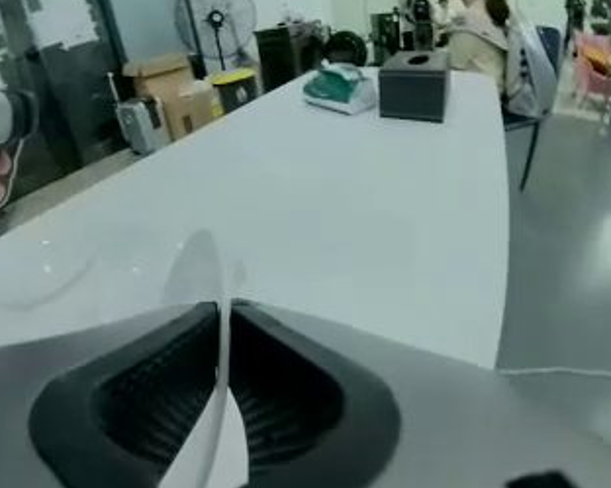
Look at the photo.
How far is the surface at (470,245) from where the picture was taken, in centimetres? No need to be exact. ~30 centimetres.
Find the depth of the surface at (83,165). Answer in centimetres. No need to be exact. ~216 centimetres.
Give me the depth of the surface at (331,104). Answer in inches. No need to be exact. ~23 inches.
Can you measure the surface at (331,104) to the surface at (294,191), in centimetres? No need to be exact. ~30 centimetres.
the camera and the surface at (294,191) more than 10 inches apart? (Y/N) Y.
